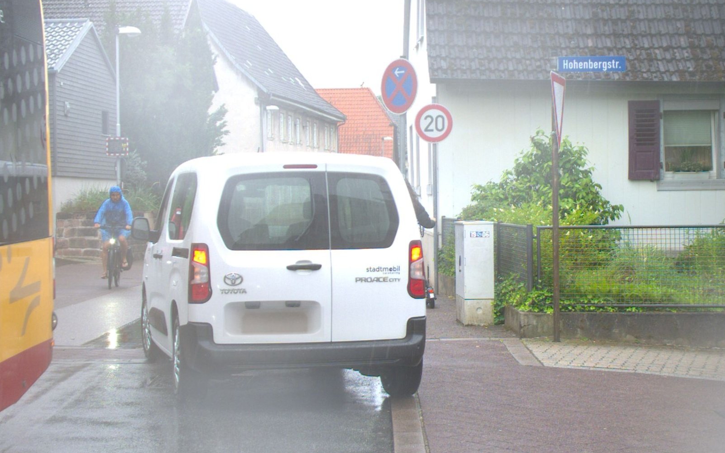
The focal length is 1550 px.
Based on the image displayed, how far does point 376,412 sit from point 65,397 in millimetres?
2331

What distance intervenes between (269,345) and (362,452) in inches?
37.6

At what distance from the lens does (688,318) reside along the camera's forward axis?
14820mm

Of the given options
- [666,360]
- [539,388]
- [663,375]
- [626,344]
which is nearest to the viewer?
[539,388]

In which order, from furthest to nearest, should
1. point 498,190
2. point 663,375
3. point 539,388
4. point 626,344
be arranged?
point 498,190, point 626,344, point 663,375, point 539,388

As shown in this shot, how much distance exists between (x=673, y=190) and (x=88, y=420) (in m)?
15.7

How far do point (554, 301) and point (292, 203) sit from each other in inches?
210

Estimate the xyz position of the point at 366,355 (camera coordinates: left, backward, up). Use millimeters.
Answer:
(-28, -10592, -874)

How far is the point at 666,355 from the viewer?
14.4 metres

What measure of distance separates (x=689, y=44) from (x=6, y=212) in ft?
59.9

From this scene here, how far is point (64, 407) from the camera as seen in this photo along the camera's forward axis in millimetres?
10811

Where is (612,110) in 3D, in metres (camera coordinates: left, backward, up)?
(-3.95, -24.53, 1.83)

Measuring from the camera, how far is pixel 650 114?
2450 cm

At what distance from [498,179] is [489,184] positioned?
0.17 metres

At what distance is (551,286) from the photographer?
1534 cm

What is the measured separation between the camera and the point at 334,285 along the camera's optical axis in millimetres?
10578

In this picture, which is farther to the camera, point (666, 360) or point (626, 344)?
point (626, 344)

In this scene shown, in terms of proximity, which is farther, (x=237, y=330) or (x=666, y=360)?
(x=666, y=360)

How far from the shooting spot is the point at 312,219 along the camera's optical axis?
34.7 feet

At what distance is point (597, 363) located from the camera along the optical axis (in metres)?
13.7

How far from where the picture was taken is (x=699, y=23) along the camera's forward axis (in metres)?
25.2

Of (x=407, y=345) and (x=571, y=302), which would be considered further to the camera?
(x=571, y=302)

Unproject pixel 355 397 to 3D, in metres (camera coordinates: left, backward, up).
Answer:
(0.05, -10.77, -1.18)
